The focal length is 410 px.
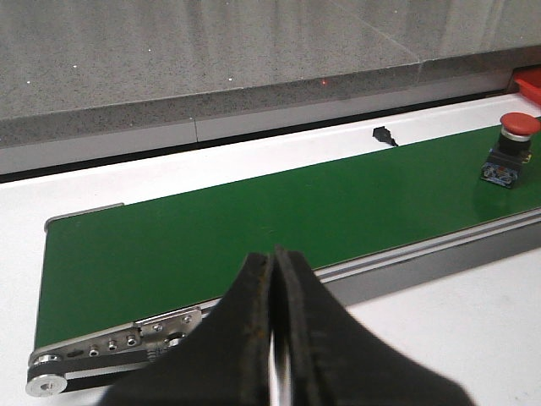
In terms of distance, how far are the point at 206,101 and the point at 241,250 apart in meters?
0.28

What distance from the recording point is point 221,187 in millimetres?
474

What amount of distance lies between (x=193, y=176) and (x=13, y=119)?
24.3 centimetres

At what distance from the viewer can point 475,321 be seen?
414mm

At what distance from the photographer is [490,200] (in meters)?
0.45

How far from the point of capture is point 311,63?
0.67 meters

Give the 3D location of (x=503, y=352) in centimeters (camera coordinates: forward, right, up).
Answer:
(38.9, 21.6, -15.6)

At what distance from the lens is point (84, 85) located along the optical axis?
61.3cm

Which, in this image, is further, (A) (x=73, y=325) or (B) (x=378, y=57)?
(B) (x=378, y=57)

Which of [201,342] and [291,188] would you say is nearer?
[201,342]

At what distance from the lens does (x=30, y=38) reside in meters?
0.77

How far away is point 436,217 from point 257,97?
12.57 inches

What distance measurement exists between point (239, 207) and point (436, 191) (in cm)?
21.8

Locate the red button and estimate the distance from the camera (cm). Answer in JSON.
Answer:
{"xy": [509, 150], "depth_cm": 44.6}

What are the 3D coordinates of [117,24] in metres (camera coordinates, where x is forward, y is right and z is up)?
(0.835, -0.306, 0.320)

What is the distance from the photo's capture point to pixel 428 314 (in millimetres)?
421

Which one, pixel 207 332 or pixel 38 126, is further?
pixel 38 126

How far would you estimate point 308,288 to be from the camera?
0.310 ft
